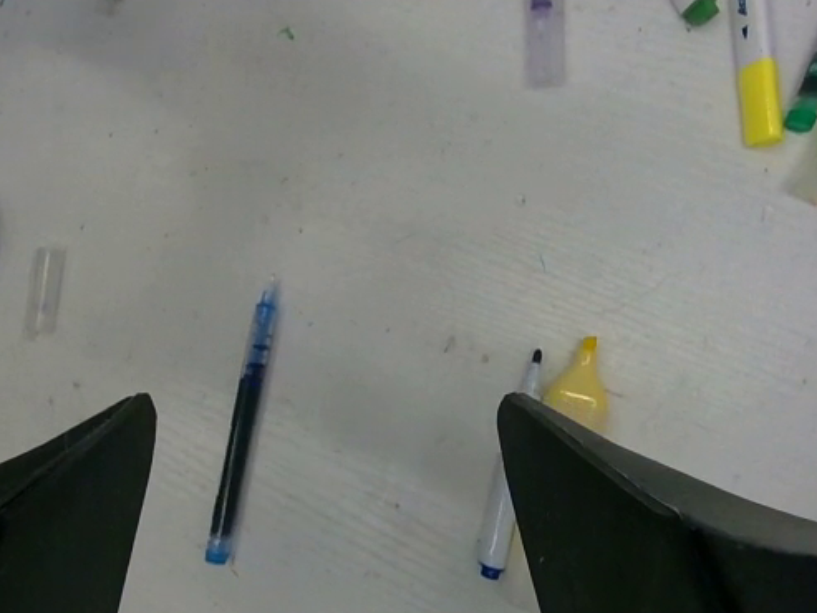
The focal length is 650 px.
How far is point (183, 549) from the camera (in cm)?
28.1
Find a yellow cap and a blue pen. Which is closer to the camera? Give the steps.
Yellow cap: pixel (758, 78), depth ≈ 24.2 cm
Blue pen: pixel (261, 338), depth ≈ 28.3 cm
Compare the depths: 24.2 < 28.3
Answer: yellow cap
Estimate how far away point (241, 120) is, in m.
0.30
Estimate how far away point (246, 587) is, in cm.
27.3
